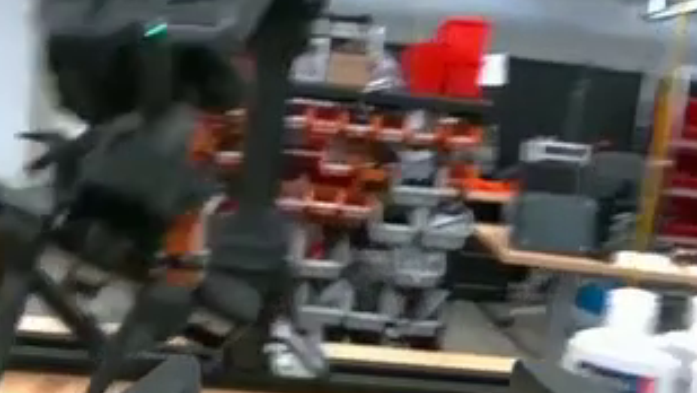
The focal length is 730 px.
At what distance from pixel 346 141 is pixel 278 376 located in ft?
5.661

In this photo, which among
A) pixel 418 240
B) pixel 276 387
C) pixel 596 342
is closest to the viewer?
pixel 596 342

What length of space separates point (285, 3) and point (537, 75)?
448.5 centimetres

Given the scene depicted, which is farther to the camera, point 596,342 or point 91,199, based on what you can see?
point 596,342

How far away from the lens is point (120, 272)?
38.8cm

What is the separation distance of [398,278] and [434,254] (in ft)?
0.471

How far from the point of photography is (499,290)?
14.339ft

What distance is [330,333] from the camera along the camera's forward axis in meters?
2.488

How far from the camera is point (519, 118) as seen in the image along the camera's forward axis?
4.942 metres

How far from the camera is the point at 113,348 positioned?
0.378m

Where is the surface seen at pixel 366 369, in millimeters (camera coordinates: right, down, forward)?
(19, 192, 799)

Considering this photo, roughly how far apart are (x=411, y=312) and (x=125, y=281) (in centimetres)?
211.8

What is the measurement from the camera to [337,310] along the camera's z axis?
98.51 inches

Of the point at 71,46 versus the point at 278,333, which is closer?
the point at 71,46

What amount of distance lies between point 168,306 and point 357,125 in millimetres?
2046

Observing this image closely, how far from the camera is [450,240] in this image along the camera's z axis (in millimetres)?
2374

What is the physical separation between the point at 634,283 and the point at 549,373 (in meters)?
2.356

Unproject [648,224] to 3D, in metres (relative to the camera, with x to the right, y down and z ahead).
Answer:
(1.052, 0.106, 2.649)

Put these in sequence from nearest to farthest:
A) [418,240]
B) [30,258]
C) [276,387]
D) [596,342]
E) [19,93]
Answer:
[30,258] → [596,342] → [276,387] → [418,240] → [19,93]

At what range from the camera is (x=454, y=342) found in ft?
11.785

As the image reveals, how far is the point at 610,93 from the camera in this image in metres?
4.950

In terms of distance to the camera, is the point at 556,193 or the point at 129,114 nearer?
the point at 129,114

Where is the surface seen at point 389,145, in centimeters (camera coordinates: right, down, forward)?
(12.5, -15.8, 240.1)
